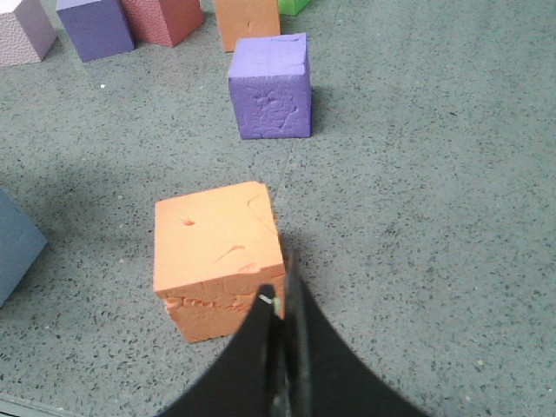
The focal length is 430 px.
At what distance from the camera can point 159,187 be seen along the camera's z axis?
0.336 metres

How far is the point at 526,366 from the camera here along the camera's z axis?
0.217 metres

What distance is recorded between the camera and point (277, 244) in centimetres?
21.3

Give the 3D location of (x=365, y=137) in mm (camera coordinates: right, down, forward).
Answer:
(73, -49, 346)

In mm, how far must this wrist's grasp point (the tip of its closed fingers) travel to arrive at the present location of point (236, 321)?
127

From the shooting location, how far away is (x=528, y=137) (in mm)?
324

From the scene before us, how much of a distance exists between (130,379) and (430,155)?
0.251 meters

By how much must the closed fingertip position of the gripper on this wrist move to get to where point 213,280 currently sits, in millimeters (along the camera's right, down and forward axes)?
(-33, 7, 88)

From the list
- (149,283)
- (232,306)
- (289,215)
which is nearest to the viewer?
(232,306)

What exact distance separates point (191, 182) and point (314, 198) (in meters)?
0.099

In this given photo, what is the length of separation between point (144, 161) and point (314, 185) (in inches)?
5.74

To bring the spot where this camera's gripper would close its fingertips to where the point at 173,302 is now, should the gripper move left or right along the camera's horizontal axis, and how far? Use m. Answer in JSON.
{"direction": "left", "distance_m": 0.053}

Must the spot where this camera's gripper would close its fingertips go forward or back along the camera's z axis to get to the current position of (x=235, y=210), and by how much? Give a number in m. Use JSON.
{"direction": "forward", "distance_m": 0.114}

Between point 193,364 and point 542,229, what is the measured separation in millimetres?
226

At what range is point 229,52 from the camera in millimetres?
462

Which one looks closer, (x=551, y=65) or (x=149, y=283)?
(x=149, y=283)

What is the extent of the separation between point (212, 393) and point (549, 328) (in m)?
0.227

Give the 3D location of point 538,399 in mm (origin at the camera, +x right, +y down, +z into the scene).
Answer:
(126, 96, 206)

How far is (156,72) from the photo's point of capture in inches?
17.80

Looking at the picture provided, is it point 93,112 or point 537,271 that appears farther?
point 93,112

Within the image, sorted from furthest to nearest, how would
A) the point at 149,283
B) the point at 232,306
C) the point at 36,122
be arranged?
1. the point at 36,122
2. the point at 149,283
3. the point at 232,306

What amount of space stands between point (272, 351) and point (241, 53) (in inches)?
11.56

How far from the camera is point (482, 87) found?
1.219 feet

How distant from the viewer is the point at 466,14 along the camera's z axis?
456 mm

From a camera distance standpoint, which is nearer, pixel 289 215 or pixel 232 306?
pixel 232 306

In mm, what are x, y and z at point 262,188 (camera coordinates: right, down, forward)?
(-7, -5, 239)

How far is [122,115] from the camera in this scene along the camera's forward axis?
40.7cm
